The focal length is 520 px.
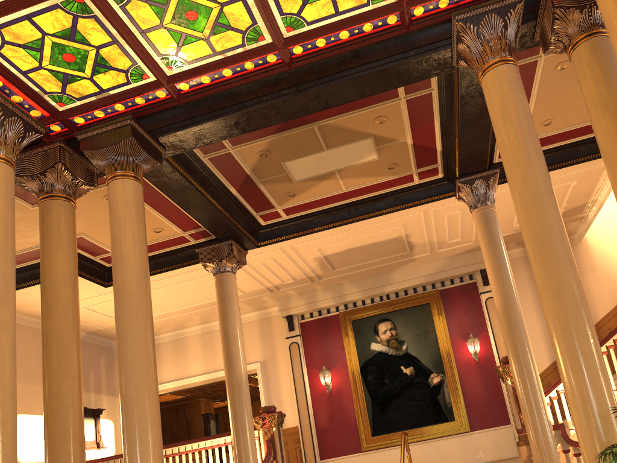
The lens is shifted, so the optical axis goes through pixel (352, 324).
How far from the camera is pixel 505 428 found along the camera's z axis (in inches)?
464

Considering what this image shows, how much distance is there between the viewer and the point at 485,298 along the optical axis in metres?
12.4

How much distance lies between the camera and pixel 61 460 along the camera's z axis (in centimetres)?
489

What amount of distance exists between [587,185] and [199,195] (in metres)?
7.26

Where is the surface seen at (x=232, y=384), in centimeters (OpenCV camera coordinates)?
(-180, 92, 810)

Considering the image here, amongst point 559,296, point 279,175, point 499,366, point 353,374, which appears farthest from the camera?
point 353,374

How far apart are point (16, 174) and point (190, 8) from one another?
8.52 ft

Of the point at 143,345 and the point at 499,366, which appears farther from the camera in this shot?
the point at 499,366

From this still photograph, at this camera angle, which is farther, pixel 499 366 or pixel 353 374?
pixel 353 374

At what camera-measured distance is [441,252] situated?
12114 mm

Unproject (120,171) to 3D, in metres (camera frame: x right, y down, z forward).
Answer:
(-2.41, -1.59, 5.44)

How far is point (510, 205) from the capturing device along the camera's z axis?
1025 cm

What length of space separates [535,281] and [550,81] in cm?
352

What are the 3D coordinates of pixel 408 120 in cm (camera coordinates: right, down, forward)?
(72, -265, 681)

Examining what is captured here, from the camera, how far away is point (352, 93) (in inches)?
223

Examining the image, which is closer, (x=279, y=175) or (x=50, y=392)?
(x=50, y=392)

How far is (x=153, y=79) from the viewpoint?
535 centimetres

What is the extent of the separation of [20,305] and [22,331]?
735 mm

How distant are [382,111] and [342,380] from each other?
7457 millimetres

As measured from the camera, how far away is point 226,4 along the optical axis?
466 cm

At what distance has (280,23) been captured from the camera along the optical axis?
496 centimetres

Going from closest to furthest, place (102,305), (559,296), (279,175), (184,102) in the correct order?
(559,296)
(184,102)
(279,175)
(102,305)

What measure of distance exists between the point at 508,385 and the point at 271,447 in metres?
4.08
